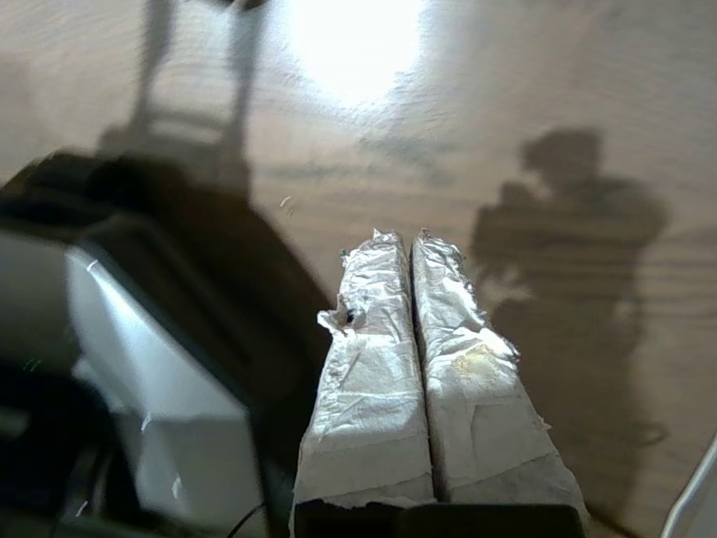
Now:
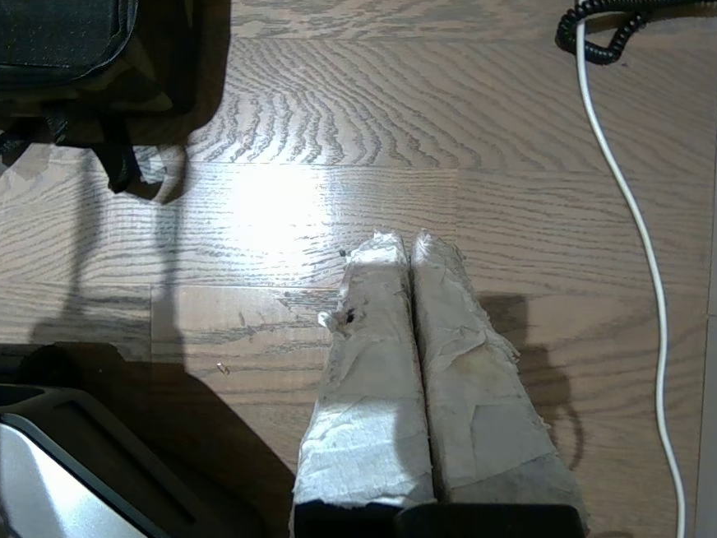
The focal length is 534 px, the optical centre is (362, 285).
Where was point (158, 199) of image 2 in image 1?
[238, 2]
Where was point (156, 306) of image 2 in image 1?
[227, 128]
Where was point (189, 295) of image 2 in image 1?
[263, 120]
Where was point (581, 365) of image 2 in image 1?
[670, 267]
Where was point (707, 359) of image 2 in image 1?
out of view
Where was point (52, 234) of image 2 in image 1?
[121, 31]
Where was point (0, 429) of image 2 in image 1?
[72, 251]
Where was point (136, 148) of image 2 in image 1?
out of view
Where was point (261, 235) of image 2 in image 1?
[347, 64]
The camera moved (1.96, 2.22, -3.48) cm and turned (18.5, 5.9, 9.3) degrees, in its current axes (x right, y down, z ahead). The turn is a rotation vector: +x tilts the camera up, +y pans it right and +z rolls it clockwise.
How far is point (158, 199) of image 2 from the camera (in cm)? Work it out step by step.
Same point in image 1: (238, 2)
Lens distortion: small
With the camera's turn undone = (238, 2) rotated by (-18.5, -5.9, -9.3) degrees = (166, 216)
Disparity in y = 216 - 199 = 17 px
Pixels from centre = 216 - 285 = -69 px
Depth = (focal length * move down - pixels from centre * move ahead) / disparity = (534 * 2.22 - (-69) * (-3.48)) / 17 = (1185.48 - 240.12) / 17 = 945.36 / 17 = 55.6 cm
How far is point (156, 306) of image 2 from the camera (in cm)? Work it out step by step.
Same point in image 1: (227, 128)
Lens distortion: small
With the camera's turn undone = (227, 128) rotated by (-18.5, -5.9, -9.3) degrees = (162, 330)
Disparity in y = 330 - 306 = 24 px
Pixels from centre = 330 - 285 = 45 px
Depth = (focal length * move down - pixels from centre * move ahead) / disparity = (534 * 2.22 - 45 * (-3.48)) / 24 = (1185.48 - (-156.6)) / 24 = 1342.08 / 24 = 55.9 cm
